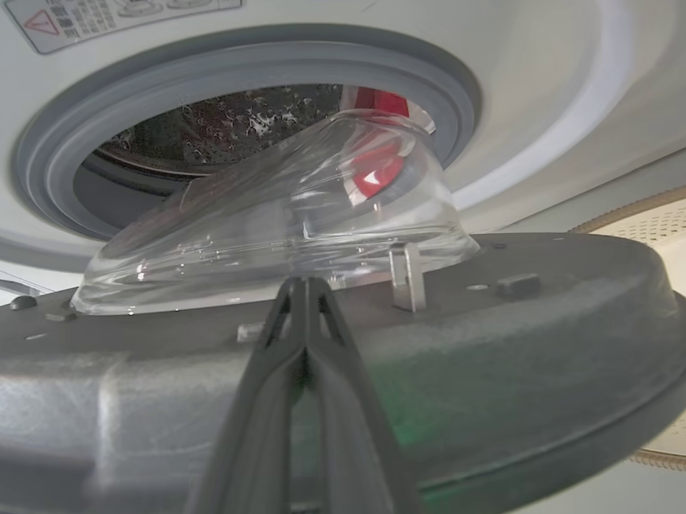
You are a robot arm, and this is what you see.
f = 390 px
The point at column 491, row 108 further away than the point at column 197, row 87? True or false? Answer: true
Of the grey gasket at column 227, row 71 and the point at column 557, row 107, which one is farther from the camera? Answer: I think the point at column 557, row 107.
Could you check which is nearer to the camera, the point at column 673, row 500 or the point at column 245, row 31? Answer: The point at column 245, row 31 is closest.
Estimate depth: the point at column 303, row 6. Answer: Approximately 13.1 cm.
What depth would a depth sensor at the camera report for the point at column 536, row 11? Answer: Close to 14.2 cm.
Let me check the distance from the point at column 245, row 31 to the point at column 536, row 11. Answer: ~9.9 cm
